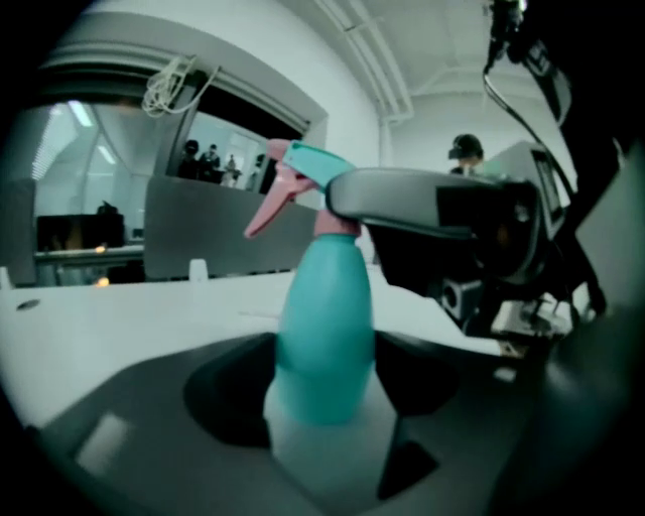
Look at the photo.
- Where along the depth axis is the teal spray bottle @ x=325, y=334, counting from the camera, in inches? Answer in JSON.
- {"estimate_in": 2.9}
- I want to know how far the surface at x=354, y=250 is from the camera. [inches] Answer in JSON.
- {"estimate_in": 4.1}
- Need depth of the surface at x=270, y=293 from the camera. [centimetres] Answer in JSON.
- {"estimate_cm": 32.6}
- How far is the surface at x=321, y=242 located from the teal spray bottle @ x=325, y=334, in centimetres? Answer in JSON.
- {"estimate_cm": 5.9}
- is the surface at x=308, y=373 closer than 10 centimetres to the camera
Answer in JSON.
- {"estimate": true}
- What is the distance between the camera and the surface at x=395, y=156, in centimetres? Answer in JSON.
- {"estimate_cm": 173.1}
